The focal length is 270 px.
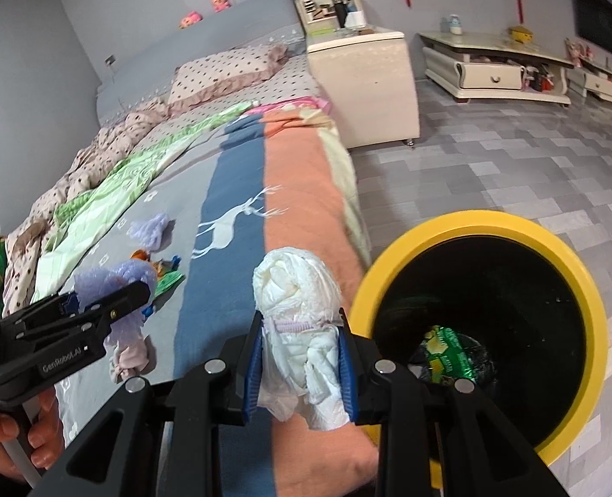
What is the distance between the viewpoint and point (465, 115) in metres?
1.350

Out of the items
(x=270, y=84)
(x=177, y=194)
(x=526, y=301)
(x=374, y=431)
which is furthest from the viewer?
(x=270, y=84)

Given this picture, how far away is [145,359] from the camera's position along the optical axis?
27.2 cm

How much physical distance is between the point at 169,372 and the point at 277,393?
245mm

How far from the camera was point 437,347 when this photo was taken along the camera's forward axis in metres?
0.348

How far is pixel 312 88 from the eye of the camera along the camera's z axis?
92.6 centimetres

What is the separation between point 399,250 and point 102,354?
258 mm

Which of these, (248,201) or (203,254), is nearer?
(203,254)

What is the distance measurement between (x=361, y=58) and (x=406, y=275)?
1105mm

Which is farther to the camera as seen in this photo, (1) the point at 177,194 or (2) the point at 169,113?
(2) the point at 169,113

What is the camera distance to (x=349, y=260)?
312mm

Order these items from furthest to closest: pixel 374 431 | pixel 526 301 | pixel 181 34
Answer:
1. pixel 181 34
2. pixel 526 301
3. pixel 374 431

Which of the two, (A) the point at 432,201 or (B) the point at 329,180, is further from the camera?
(A) the point at 432,201

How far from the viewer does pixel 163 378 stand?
26.2 cm

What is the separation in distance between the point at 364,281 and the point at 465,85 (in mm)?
1892

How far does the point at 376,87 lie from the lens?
103.3 cm

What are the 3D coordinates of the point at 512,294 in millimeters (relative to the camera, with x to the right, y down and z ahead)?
(264, 59, 262)

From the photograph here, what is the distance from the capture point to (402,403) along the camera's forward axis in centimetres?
5.9

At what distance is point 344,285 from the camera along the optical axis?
0.958 ft

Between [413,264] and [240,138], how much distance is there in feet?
1.727

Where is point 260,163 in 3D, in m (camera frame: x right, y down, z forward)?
(-0.086, -0.162, 0.489)

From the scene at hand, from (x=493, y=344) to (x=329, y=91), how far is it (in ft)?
3.764

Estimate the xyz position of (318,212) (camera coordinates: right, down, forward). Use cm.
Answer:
(1.7, -5.0, 36.7)
